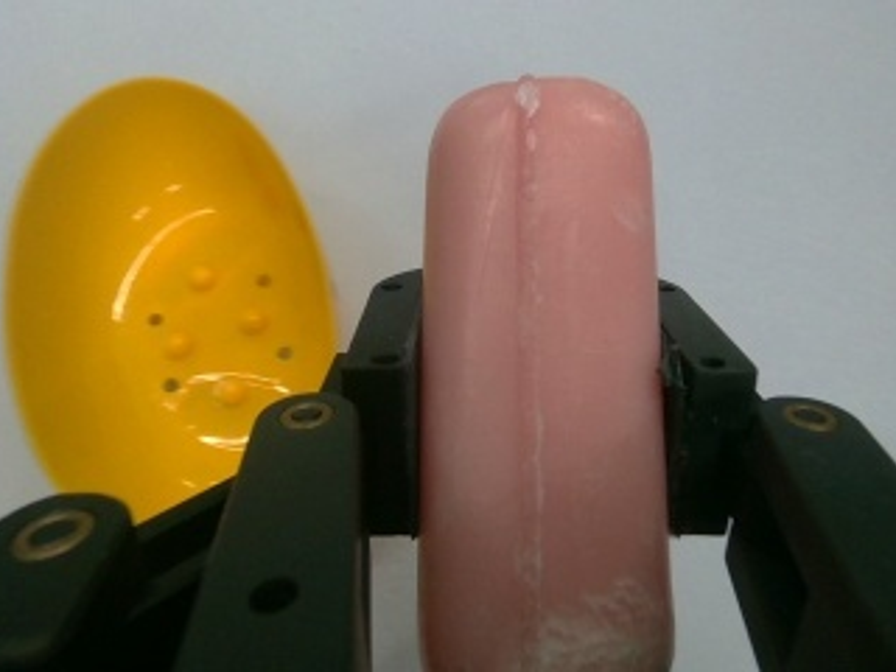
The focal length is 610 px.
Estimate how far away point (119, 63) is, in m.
0.228
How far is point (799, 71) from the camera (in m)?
0.254
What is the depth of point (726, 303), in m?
0.215
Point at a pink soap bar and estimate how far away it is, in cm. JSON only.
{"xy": [544, 564], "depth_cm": 7.2}
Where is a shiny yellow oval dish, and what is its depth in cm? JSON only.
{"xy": [172, 323], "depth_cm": 17.2}
